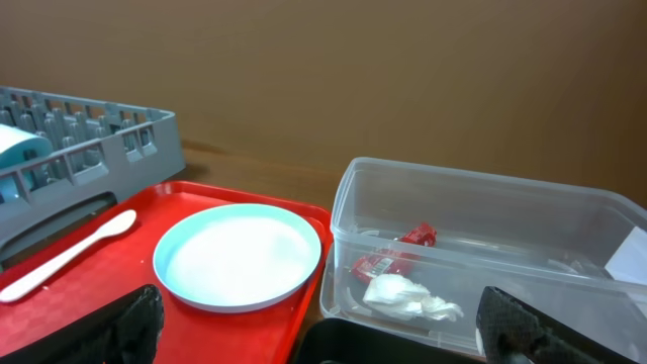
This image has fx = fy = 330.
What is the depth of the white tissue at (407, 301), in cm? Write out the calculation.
Physical span ≈ 7.1 cm
Edges: (370, 284), (445, 319)
Span in pixels = √((445 − 370)² + (319 − 284)²) = 83 px
Distance = focal length × physical span / span in pixels = 330 × 7.1 / 83 = 28.2 cm
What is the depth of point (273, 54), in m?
0.582
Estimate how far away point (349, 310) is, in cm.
32.0
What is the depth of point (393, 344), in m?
0.252
